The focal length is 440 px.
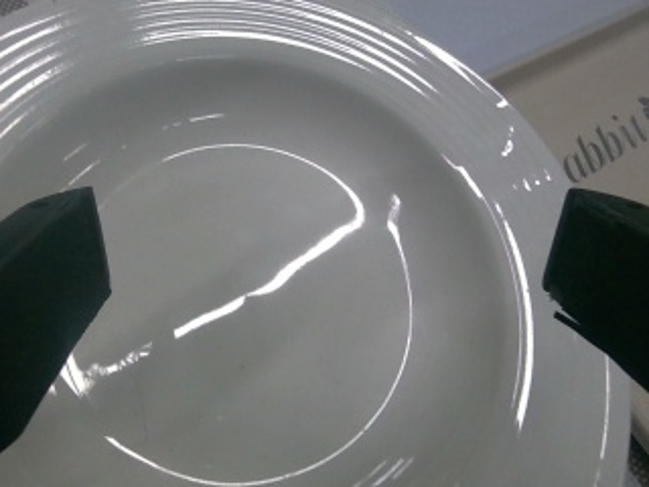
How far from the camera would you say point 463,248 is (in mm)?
149

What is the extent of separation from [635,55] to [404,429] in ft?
0.744

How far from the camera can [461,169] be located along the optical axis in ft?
0.499

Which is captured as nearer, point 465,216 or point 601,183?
point 465,216

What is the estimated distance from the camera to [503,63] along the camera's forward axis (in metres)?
0.219

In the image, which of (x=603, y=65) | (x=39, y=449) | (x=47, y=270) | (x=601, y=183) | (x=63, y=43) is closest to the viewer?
(x=47, y=270)

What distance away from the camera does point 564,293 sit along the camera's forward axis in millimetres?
84

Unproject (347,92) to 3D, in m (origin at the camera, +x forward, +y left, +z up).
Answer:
(0.158, -0.008, 0.054)

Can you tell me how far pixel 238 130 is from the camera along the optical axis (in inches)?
6.29

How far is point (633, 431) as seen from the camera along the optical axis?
155mm

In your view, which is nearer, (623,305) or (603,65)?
(623,305)

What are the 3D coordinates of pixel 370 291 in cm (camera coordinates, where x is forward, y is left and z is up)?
(15.1, -1.5, -1.6)

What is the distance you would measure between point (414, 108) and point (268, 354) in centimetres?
9.8

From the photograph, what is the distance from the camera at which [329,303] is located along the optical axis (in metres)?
0.147

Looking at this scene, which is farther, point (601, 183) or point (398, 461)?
point (601, 183)

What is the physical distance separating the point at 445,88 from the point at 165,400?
14.0cm

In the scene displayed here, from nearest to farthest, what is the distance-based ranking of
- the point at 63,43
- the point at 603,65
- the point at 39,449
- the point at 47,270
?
the point at 47,270
the point at 39,449
the point at 63,43
the point at 603,65

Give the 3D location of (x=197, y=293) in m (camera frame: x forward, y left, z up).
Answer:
(0.139, 0.041, -0.016)

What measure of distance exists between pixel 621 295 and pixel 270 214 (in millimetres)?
107

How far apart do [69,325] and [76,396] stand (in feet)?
0.209

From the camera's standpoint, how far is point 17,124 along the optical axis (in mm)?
126

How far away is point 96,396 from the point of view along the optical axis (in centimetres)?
12.1
